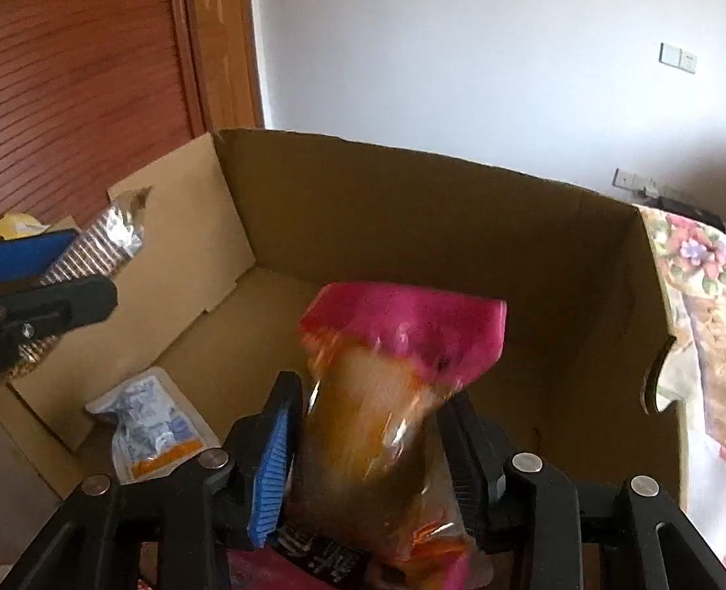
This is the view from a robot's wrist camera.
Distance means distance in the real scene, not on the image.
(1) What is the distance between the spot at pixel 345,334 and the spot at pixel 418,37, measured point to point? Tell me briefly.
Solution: Roughly 178.3 centimetres.
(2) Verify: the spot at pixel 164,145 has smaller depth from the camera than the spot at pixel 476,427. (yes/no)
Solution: no
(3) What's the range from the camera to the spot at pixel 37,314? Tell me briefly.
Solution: 10.7 centimetres or so.
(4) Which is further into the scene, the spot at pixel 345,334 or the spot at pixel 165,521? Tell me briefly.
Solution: I'd go with the spot at pixel 345,334.
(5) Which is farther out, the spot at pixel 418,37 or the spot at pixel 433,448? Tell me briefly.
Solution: That would be the spot at pixel 418,37.
